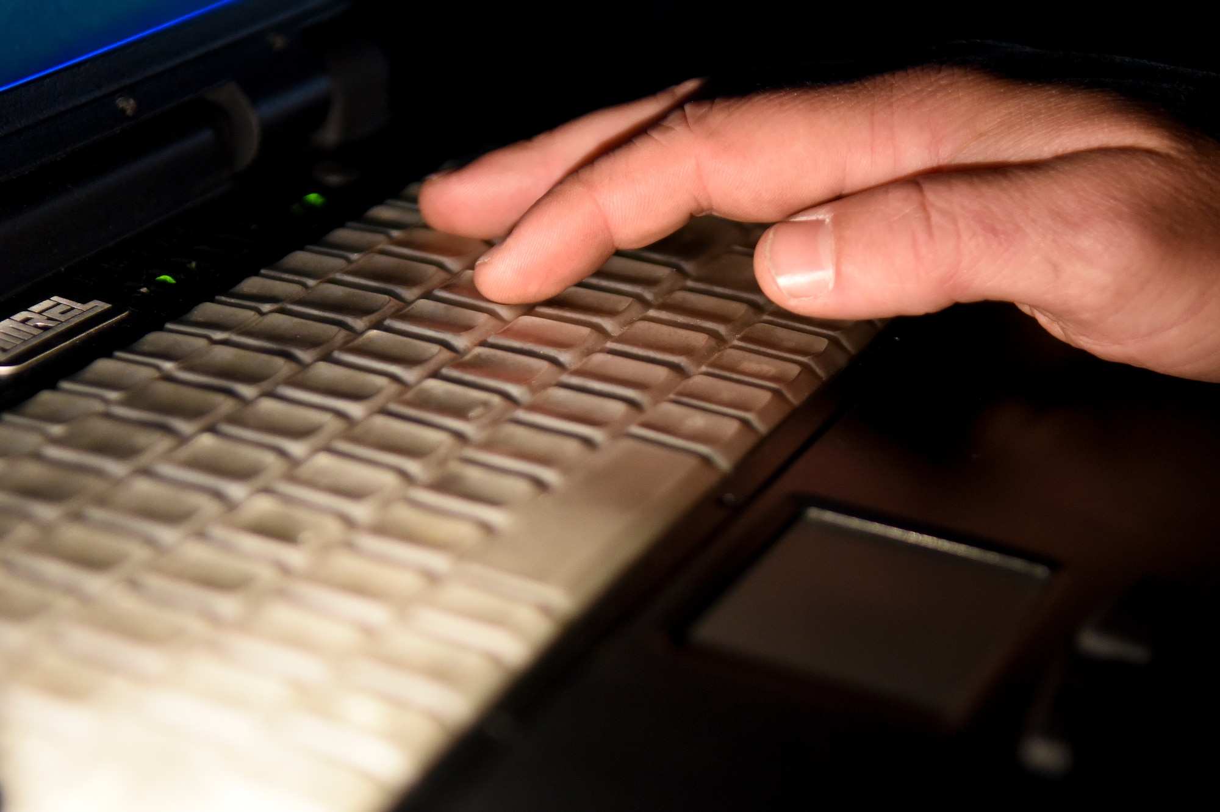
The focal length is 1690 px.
Need depth of the spot at pixel [424, 432] from the camera. (Unit: metres) Answer: 0.370 metres
If you measured straight from the spot at pixel [86, 395] to the touchpad seen at [876, 611] with a ruler, what would you get in metres? Answer: 0.185 metres
The spot at pixel [759, 547] from the spot at pixel [424, 432], distance in metres? Answer: 0.079 metres
closer one? the touchpad seen at [876, 611] / the spot at pixel [86, 395] Answer: the touchpad seen at [876, 611]
